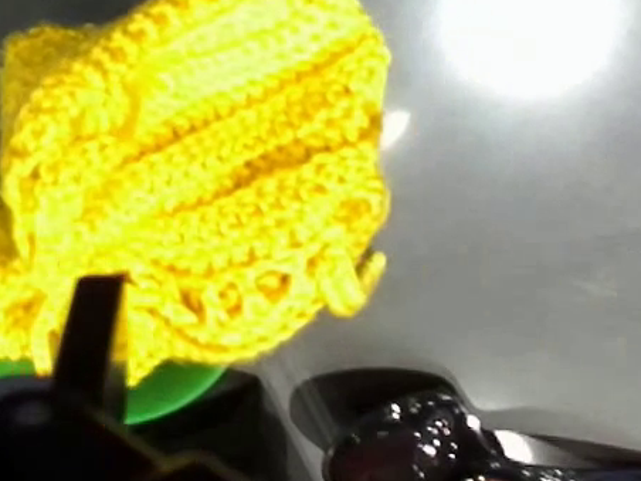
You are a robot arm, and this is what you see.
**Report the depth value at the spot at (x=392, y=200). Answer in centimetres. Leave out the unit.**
42.7

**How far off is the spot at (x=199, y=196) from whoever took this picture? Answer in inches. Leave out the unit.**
13.4

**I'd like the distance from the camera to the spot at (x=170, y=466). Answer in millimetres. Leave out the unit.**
98

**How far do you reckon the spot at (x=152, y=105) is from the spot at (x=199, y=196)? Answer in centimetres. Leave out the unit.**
3.4

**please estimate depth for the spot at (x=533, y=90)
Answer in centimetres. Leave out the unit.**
41.3

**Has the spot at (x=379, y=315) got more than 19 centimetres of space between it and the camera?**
Yes

